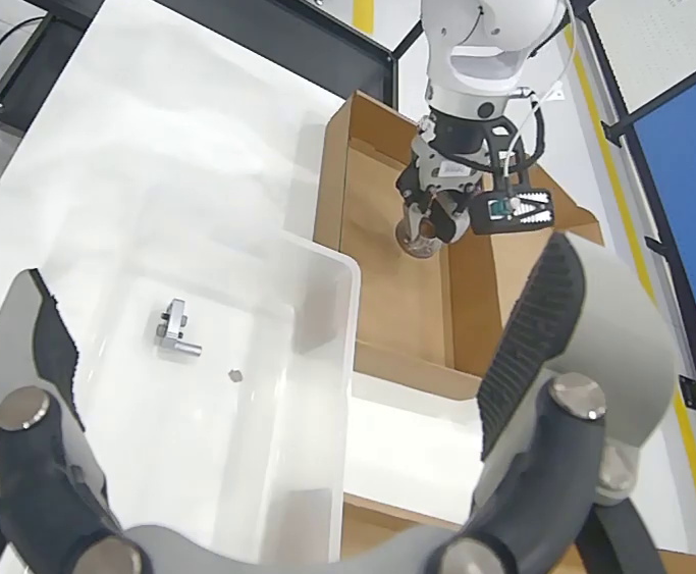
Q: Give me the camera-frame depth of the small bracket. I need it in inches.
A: 15.7 in.
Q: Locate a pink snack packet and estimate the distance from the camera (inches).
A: Can't see any pink snack packet.
